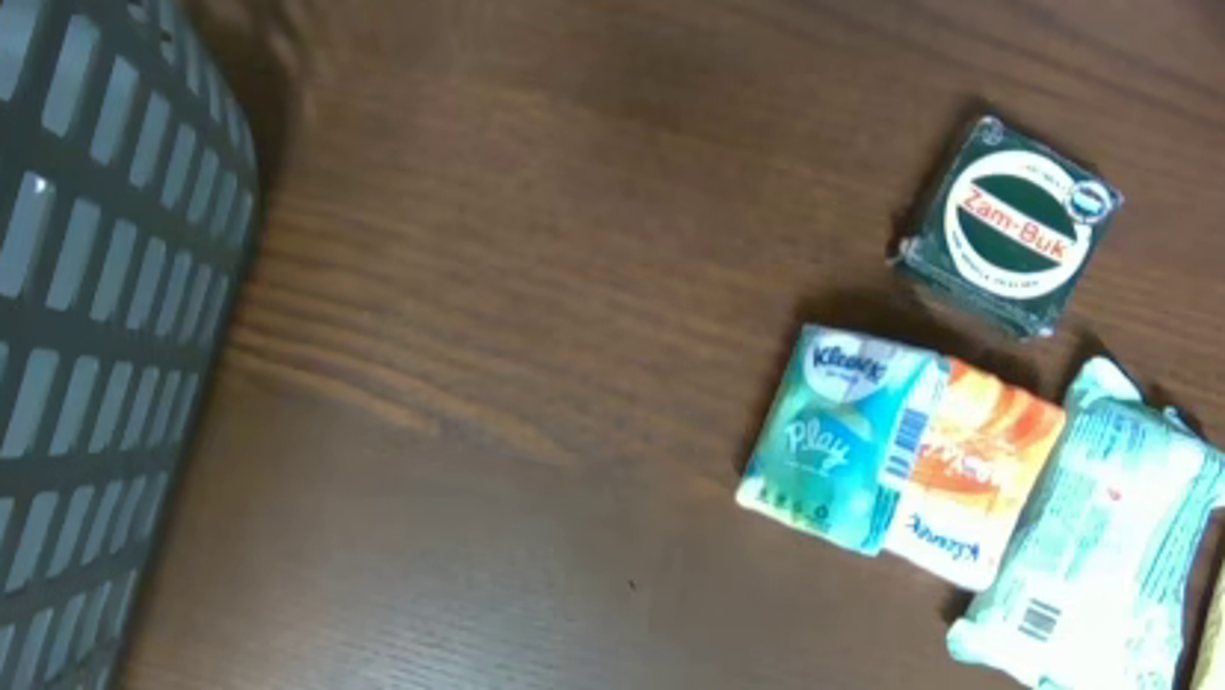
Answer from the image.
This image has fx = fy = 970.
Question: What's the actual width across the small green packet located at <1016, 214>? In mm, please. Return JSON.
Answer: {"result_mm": 62}

